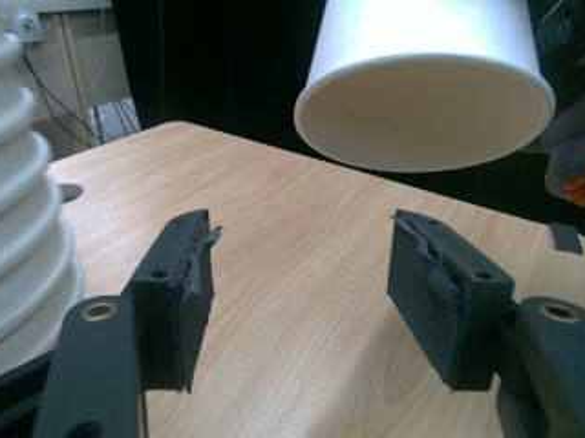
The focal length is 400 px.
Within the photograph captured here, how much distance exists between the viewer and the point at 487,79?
0.457ft

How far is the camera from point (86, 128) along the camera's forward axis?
5.003 feet

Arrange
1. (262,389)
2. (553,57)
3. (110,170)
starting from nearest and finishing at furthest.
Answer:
(553,57)
(262,389)
(110,170)

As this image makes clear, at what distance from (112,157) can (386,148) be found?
0.417 m

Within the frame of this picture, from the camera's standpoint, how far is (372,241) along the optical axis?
0.362 m

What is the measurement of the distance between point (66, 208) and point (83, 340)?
382 mm

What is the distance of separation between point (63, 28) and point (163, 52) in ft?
1.286

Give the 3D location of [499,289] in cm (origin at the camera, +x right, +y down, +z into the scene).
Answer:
(3.7, 1.2, 7.3)

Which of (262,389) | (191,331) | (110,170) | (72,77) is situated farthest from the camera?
(72,77)

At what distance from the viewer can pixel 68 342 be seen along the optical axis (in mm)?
58

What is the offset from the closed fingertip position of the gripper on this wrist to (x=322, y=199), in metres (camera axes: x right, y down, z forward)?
(0.030, -0.022, 0.312)

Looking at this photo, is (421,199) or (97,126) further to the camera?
(97,126)

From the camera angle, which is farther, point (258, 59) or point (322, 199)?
point (258, 59)

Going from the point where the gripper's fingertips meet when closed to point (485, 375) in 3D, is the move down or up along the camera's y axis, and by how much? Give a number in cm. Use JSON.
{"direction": "down", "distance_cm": 2.8}

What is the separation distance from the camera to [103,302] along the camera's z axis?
0.068 metres

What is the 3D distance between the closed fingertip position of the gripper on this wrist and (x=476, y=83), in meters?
0.086

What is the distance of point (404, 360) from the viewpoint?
10.04 inches

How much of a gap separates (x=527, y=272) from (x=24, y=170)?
36.0cm

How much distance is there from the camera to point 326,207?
16.14 inches

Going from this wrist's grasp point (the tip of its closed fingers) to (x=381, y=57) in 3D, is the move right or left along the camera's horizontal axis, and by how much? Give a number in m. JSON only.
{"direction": "right", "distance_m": 0.026}

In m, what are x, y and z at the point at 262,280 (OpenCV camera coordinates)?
(-0.024, 0.048, 0.311)

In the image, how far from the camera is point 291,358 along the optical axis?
0.250 meters

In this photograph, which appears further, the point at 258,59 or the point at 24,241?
the point at 258,59

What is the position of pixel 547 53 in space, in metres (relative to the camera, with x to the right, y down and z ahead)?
(0.108, -0.070, 0.177)

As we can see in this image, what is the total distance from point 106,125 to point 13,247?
1851 mm

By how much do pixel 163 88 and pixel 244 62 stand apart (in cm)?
36.8

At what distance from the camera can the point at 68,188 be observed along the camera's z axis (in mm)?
420
